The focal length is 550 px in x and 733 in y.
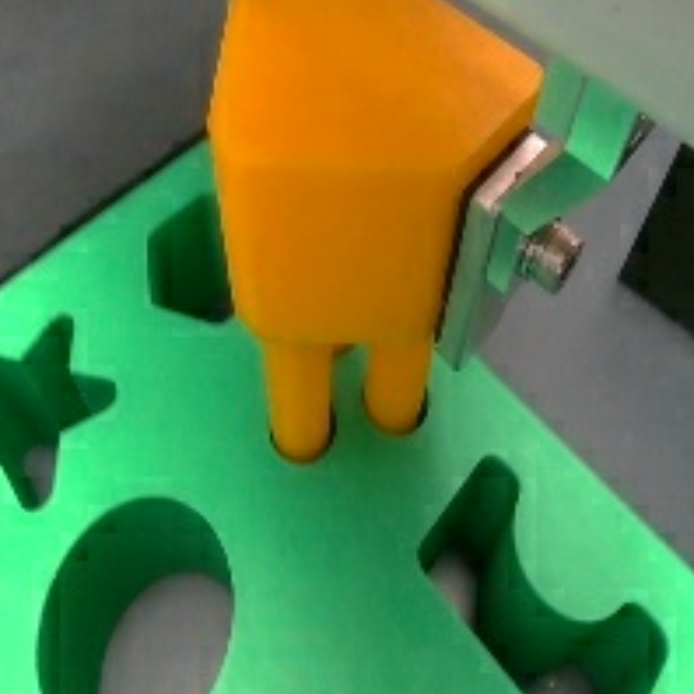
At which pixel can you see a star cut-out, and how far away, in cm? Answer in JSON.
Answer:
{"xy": [19, 408], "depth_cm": 20.4}

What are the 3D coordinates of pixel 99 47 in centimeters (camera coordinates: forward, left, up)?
(28.0, 12.9, 11.8)

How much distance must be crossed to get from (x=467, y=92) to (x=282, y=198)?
0.04m

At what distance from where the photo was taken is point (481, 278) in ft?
0.37

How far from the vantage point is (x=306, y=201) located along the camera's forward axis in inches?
4.11

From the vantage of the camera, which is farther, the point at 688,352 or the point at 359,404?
the point at 688,352

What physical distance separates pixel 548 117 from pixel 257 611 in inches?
4.61

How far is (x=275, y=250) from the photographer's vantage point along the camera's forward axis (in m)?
0.11

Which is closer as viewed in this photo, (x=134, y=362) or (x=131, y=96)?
(x=134, y=362)

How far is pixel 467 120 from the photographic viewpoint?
10.5 cm

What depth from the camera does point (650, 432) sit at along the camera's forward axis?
23.8cm

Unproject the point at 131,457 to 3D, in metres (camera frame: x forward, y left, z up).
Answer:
(0.170, 0.067, -0.026)

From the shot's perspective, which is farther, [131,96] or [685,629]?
[131,96]

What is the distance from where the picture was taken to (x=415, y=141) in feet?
0.33

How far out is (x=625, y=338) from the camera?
262 mm

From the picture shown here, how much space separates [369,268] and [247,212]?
0.087 feet

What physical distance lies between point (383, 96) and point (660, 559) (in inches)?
5.10

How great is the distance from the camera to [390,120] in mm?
104

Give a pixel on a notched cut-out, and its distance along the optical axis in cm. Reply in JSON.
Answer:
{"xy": [548, 608], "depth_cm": 15.5}
